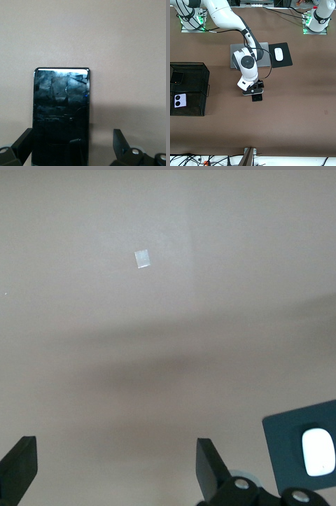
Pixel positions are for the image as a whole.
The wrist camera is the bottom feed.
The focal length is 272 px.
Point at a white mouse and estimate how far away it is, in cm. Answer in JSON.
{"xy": [318, 452], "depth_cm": 55.7}
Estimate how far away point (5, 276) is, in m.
0.53
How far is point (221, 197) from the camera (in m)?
0.48
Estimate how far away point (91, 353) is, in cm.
55.5
